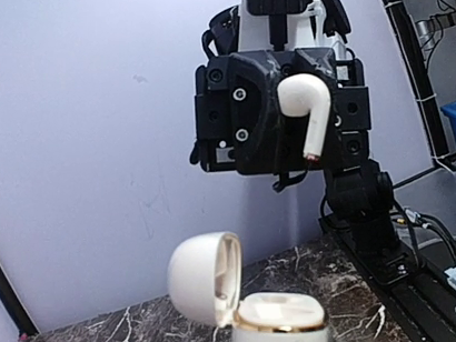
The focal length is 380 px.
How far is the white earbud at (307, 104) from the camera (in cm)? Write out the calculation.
True size ≈ 2.5 cm
Edge pixels: (293, 76), (324, 139)
Size in pixels = √((324 - 293)² + (139 - 76)²) = 70 px
Distance = focal length · true size / size in pixels = 380 · 2.5 / 70 = 13.6 cm
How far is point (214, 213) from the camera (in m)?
0.733
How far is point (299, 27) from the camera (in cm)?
22.4
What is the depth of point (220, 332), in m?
0.497
